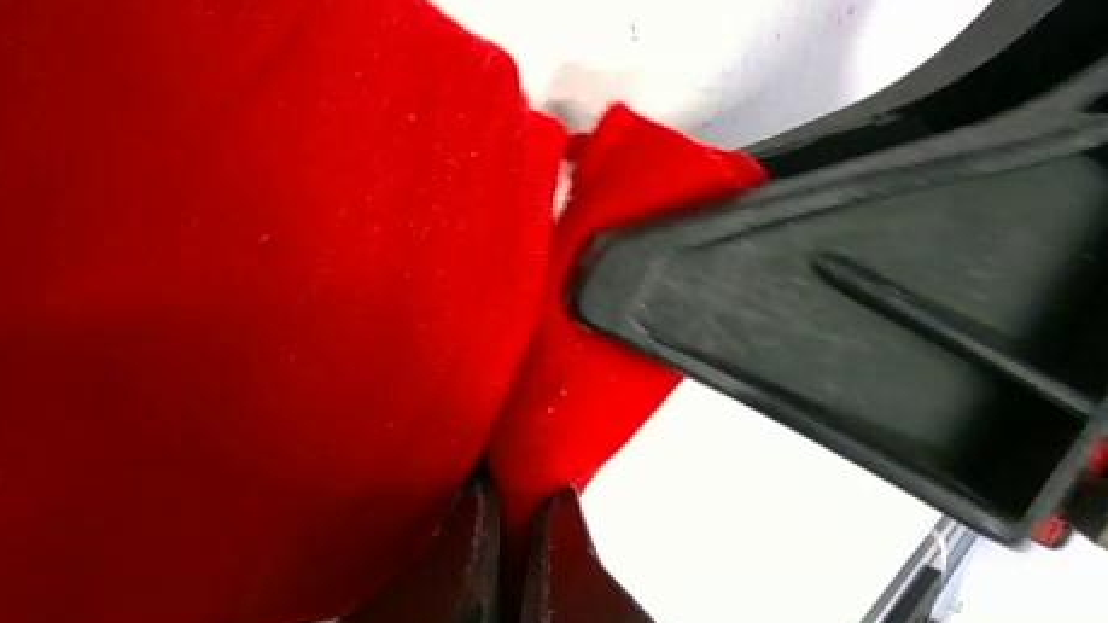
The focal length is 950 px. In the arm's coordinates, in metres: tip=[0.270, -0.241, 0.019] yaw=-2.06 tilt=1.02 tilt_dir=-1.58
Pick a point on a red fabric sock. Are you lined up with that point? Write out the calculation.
Red fabric sock: pixel (184, 259)
Where the gripper would land if it went straight down: (460, 472)
Gap right in the image ≈ -0.043 m
Gap up in the image ≈ 0.049 m
Image right, in the arm's axes = (cos(yaw), sin(yaw)) = (cos(-2.06), sin(-2.06)) = (-0.470, -0.883)
Image up, in the arm's axes = (-sin(yaw), cos(yaw)) = (0.883, -0.470)
Move = gap right × image right + gap up × image up = -0.043 × (-0.470, -0.883) + 0.049 × (0.883, -0.470) = (0.063, 0.015) m
Goal = tip + move = (0.270, -0.241) + (0.063, 0.015) = (0.333, -0.226) m
Distance to move = √(0.063² + 0.015²) = 0.065 m
Lined up (within 0.02 m)? 0.065 ≥ 0.02, so no
